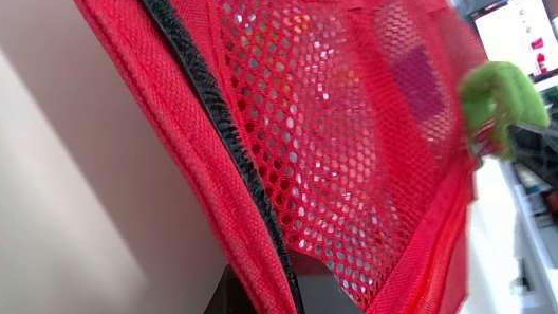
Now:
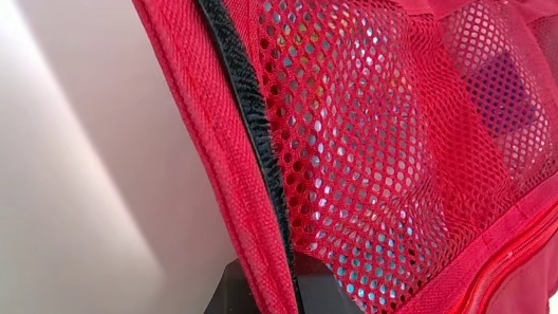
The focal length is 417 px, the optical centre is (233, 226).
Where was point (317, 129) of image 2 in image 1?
moved
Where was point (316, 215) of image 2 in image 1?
moved
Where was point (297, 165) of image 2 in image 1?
moved
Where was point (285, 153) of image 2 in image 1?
moved
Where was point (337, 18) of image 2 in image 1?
moved
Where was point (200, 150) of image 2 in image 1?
moved
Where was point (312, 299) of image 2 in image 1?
on the gripper
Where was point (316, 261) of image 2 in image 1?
on the gripper
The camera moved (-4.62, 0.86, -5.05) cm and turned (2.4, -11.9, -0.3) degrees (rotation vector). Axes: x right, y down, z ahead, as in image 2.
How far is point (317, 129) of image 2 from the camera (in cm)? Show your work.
Match in image 1: it moved, so can't triangulate
Estimated depth ≈ 9.9 cm
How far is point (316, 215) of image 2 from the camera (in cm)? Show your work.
Match in image 1: it moved, so can't triangulate
Estimated depth ≈ 9.7 cm
